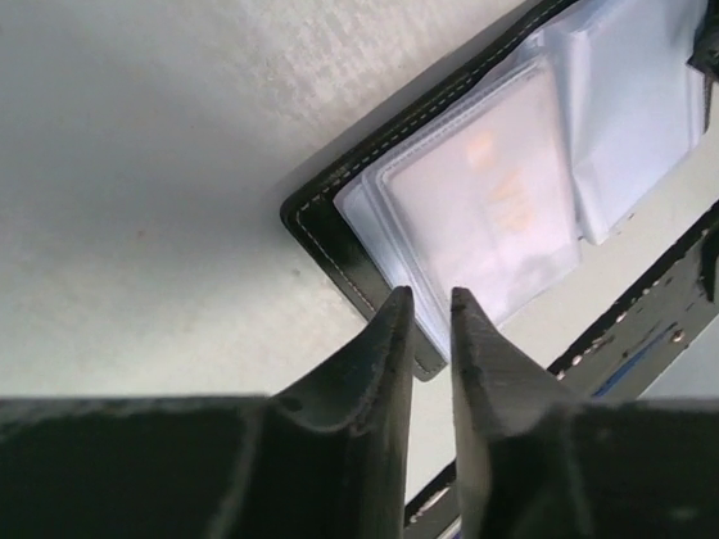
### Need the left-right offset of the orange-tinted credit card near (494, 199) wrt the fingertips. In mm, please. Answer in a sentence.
The lateral shift required before the jaws line up with the orange-tinted credit card near (494, 199) is 19 mm right.

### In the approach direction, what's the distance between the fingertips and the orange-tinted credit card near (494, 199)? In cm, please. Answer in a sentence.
For the fingertips to be even with the orange-tinted credit card near (494, 199), the arm must advance 2.9 cm.

